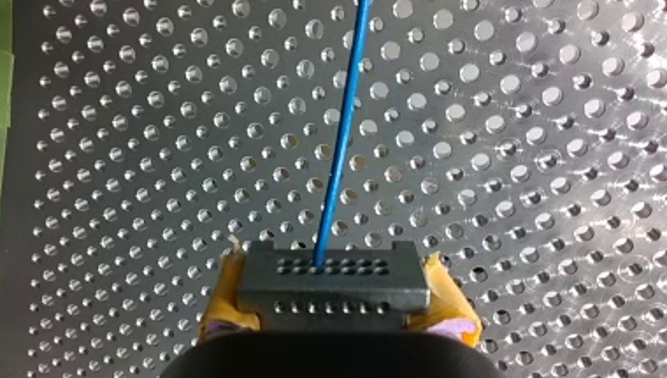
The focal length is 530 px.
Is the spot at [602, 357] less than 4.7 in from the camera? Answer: no
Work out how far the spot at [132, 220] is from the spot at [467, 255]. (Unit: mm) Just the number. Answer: 203
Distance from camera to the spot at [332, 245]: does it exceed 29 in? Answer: no
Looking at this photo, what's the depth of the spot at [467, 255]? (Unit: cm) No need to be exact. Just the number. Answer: 29
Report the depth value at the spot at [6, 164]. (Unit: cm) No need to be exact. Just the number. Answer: 33
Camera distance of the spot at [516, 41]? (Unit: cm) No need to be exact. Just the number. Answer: 25
